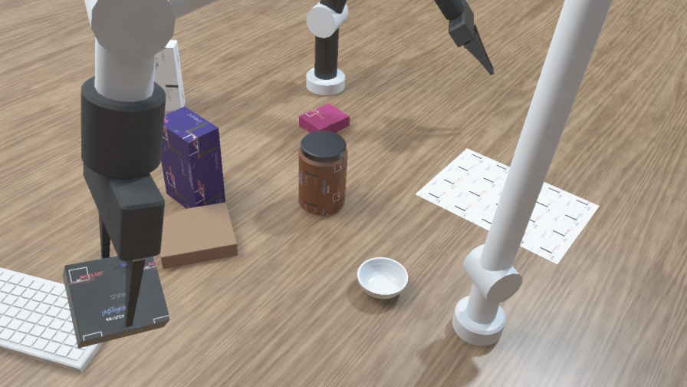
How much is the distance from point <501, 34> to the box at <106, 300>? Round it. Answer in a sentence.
The distance of point <501, 34> from the box at <106, 300> is about 151 cm.

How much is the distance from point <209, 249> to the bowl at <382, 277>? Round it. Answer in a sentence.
The distance of point <209, 249> from the bowl at <382, 277> is about 29 cm.

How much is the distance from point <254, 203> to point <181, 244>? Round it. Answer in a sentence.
The distance of point <254, 203> from point <181, 244> is about 18 cm.

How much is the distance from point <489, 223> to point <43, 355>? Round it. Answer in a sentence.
The distance of point <489, 223> from point <43, 355> is about 78 cm.

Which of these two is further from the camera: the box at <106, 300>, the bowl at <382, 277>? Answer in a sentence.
Between the box at <106, 300> and the bowl at <382, 277>, the object deeper in the scene is the bowl.

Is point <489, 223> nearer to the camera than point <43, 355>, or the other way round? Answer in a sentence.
In this photo, of point <43, 355> and point <489, 223>, the one closer to the camera is point <43, 355>.

